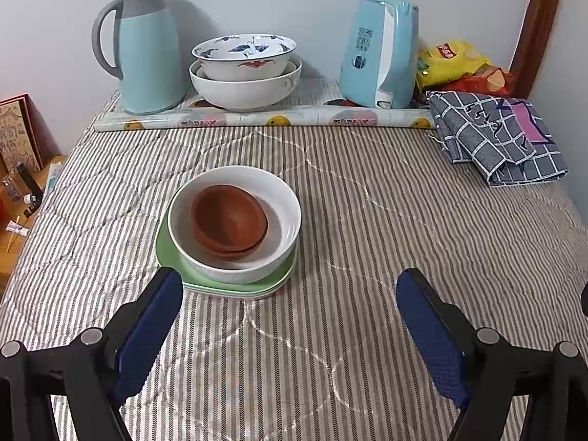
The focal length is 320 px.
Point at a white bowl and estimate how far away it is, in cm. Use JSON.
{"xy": [281, 207], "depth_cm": 31.0}
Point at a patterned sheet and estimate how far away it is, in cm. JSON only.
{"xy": [304, 390], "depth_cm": 23.7}
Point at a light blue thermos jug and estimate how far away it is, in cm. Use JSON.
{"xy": [150, 68], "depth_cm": 47.4}
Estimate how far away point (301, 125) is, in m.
0.510
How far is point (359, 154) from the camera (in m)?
0.466
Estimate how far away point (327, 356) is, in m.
0.260
